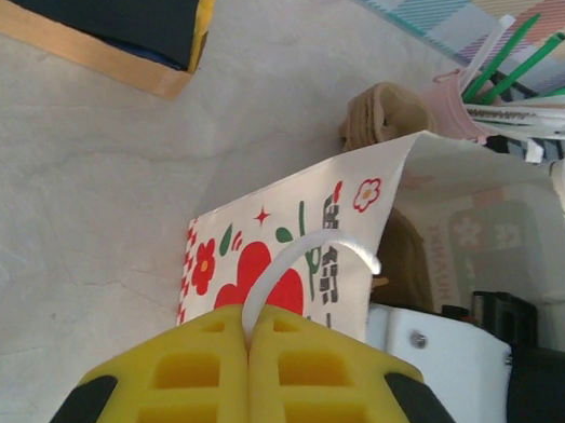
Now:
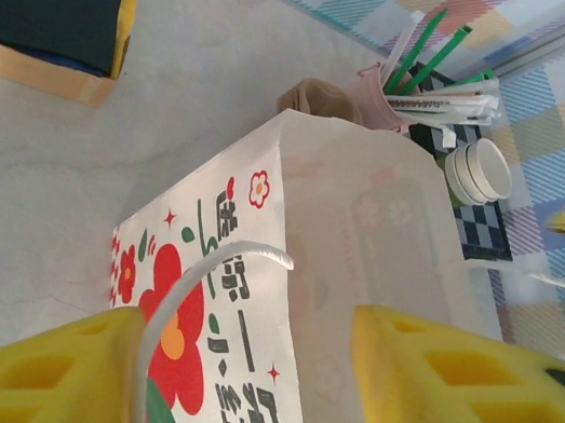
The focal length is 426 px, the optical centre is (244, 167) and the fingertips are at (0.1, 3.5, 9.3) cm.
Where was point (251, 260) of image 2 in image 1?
[344, 263]
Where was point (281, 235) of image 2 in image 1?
[376, 242]
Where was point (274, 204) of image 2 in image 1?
[378, 210]
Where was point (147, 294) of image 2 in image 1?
[227, 288]
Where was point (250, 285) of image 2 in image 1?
[339, 288]
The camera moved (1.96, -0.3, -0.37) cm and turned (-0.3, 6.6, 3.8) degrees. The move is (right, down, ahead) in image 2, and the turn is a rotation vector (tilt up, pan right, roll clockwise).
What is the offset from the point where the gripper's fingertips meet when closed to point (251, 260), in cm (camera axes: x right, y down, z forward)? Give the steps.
Same point in image 1: (344, 263)
Lens distortion: small
With the camera's turn undone = (344, 263) rotated by (0.3, -6.6, -3.8) degrees = (299, 254)
Shift in x = 299 − 251 = 48 px
Pixels from centre = 299 − 244 = 55 px
Depth = (focal length × move right − pixels from centre × move ahead) / shift = (426 × 1.96 − 55 × (-0.37)) / 48 = (834.96 − (-20.35)) / 48 = 855.31 / 48 = 17.8 cm
Right of the camera = (x − centre x) × depth / focal length = (251 − 244) × 17.8 / 426 = 0.3 cm
Down from the camera = (y − centre y) × depth / focal length = (260 − 167) × 17.8 / 426 = 3.9 cm
Offset = (right, down, depth) − fingertips = (0.3, 3.9, 17.8) − (0.1, 3.5, 9.3) = (0.2, 0.4, 8.5) cm
Between the fingers? no
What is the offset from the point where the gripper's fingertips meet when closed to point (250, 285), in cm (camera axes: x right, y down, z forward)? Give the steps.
Same point in image 1: (339, 288)
Lens distortion: small
With the camera's turn undone = (339, 288) rotated by (0.3, -6.6, -3.8) degrees = (296, 278)
Shift in x = 296 − 250 = 46 px
Pixels from centre = 296 − 244 = 52 px
Depth = (focal length × move right − pixels from centre × move ahead) / shift = (426 × 1.96 − 52 × (-0.37)) / 46 = (834.96 − (-19.24)) / 46 = 854.2 / 46 = 18.6 cm
Right of the camera = (x − centre x) × depth / focal length = (250 − 244) × 18.6 / 426 = 0.3 cm
Down from the camera = (y − centre y) × depth / focal length = (285 − 167) × 18.6 / 426 = 5.2 cm
Offset = (right, down, depth) − fingertips = (0.3, 5.2, 18.6) − (0.1, 3.5, 9.3) = (0.2, 1.7, 9.3) cm
Between the fingers? no
